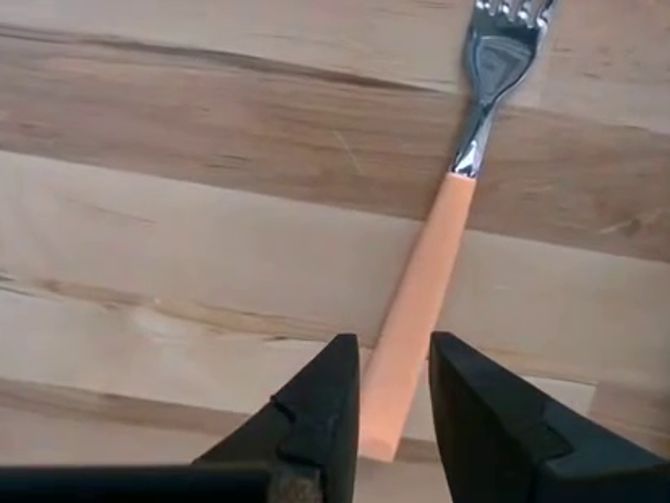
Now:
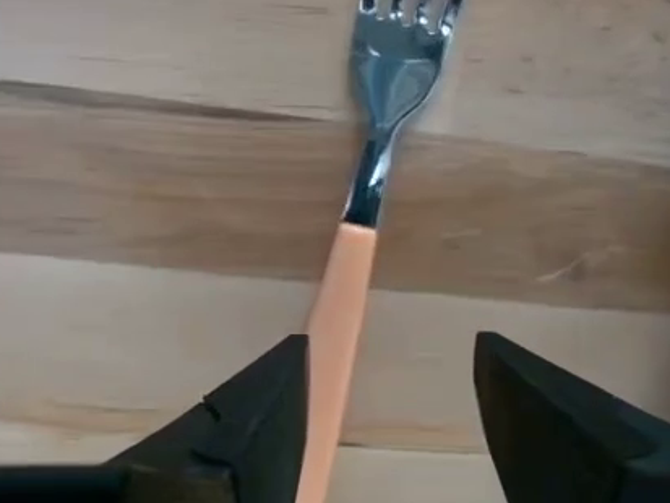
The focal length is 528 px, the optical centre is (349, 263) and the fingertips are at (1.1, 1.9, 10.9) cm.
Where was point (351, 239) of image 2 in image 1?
[453, 191]
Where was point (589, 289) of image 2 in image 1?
[641, 243]
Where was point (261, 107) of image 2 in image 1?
[394, 79]
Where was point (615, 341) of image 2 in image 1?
[659, 289]
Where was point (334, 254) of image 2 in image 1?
[439, 199]
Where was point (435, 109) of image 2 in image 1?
[527, 87]
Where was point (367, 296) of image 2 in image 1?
[462, 237]
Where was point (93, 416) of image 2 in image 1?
[233, 317]
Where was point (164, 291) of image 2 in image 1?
[300, 220]
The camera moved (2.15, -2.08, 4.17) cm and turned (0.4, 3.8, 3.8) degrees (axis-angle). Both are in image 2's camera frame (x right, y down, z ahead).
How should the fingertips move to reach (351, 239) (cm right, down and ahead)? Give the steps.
Same point in image 1: (453, 191)
Lens distortion: small
Corrected for the turn = (453, 191) rotated by (-0.4, -3.8, -3.8) degrees = (412, 190)
Parallax in x = 412 - 351 = 61 px
Pixels from centre = 412 - 349 = 63 px
Depth = (focal length × move right - pixels from centre × move ahead) / parallax = (528 × 2.15 - 63 × 4.17) / 61 = (1135.2 - 262.71) / 61 = 872.49 / 61 = 14.3 cm
Right of the camera = (x - centre x) × depth / focal length = (351 - 349) × 14.3 / 528 = 0.1 cm
Down from the camera = (y - centre y) × depth / focal length = (239 - 263) × 14.3 / 528 = -0.7 cm
Offset = (right, down, depth) - fingertips = (0.1, -0.7, 14.3) - (1.1, 1.9, 10.9) = (-1.0, -2.6, 3.4) cm
Between the fingers? no
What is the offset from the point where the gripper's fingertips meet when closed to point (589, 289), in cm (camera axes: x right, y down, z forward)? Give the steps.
Same point in image 1: (641, 243)
Lens distortion: small
Corrected for the turn = (641, 243) rotated by (-0.4, -3.8, -3.8) degrees = (595, 230)
Parallax in y = 230 - 289 = -59 px
Pixels from centre = 230 - 263 = -33 px
Depth = (focal length × move down - pixels from centre × move ahead) / parallax = (528 × (-2.08) - (-33) × 4.17) / (-59) = (-1098.24 - (-137.61)) / (-59) = -960.63 / (-59) = 16.3 cm
Right of the camera = (x - centre x) × depth / focal length = (589 - 349) × 16.3 / 528 = 7.4 cm
Down from the camera = (y - centre y) × depth / focal length = (289 - 263) × 16.3 / 528 = 0.8 cm
Offset = (right, down, depth) - fingertips = (7.4, 0.8, 16.3) - (1.1, 1.9, 10.9) = (6.3, -1.1, 5.4) cm
Between the fingers? no
